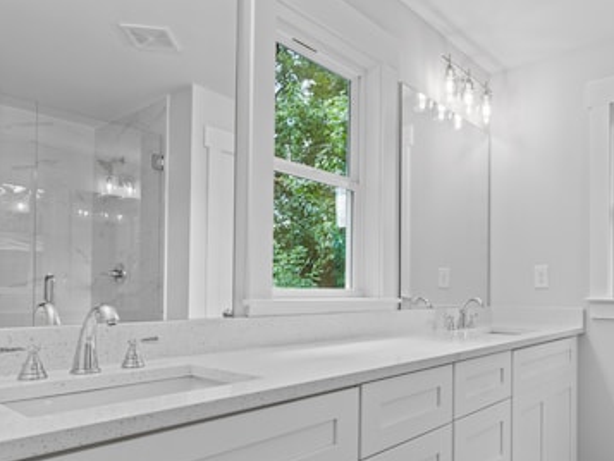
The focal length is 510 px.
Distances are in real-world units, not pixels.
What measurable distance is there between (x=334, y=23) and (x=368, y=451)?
5.31ft

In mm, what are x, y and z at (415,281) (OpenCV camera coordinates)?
(521, 244, 2382)

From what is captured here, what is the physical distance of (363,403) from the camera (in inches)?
47.7

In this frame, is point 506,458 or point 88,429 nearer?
point 88,429

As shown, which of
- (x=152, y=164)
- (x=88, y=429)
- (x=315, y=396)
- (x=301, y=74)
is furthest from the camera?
(x=301, y=74)

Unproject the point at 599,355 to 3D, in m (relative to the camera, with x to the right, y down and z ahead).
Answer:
(1.52, 0.65, 2.42)

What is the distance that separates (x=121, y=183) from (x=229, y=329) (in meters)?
0.53

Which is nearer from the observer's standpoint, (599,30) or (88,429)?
(88,429)

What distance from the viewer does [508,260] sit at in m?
2.85

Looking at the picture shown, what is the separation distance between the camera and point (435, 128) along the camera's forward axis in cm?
259

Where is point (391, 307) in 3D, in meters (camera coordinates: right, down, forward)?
(0.38, 0.34, 2.24)

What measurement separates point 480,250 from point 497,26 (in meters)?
1.17

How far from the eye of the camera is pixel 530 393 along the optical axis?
6.32 feet

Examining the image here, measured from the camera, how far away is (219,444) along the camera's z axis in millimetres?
935

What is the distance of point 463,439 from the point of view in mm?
1512

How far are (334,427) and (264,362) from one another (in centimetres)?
34

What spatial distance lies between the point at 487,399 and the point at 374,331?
0.61 meters

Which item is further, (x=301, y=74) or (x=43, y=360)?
(x=301, y=74)

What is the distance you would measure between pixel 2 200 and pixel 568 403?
237 centimetres

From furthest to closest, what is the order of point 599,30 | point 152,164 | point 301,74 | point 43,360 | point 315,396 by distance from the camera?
point 599,30
point 301,74
point 152,164
point 43,360
point 315,396

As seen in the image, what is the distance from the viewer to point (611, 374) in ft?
7.75

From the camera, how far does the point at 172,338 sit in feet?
5.04

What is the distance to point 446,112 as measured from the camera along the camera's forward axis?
265 centimetres
